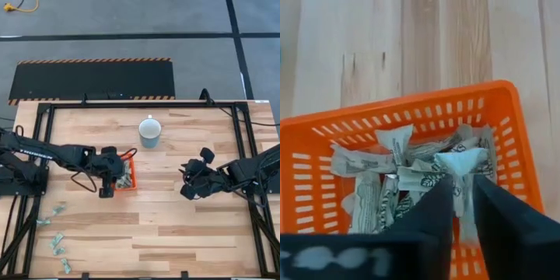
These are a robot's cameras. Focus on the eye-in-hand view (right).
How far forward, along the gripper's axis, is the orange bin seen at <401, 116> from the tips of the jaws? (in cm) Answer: 6.5 centimeters.
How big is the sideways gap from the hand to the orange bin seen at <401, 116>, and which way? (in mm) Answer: 37 millimeters to the left.
